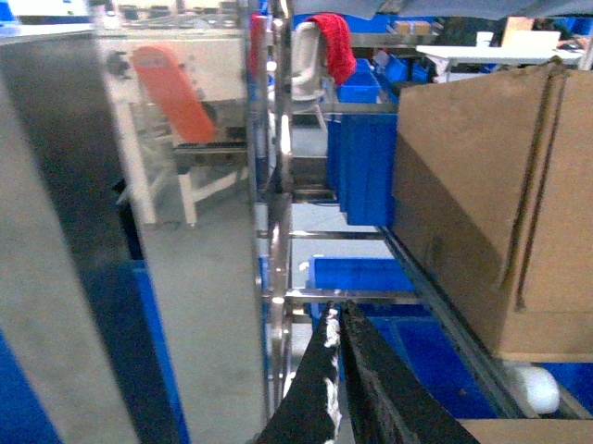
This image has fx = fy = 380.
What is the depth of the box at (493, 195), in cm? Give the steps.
True size ≈ 20.0 cm
Endpoints: (493, 74), (493, 352)
Size in the image = 352 − 74 = 278 px
Depth = focal length × true size / size in the image = 380 × 20.0 / 278 = 27.3 cm
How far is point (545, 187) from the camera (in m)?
0.226
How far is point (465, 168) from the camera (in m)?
0.305
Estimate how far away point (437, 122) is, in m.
0.356
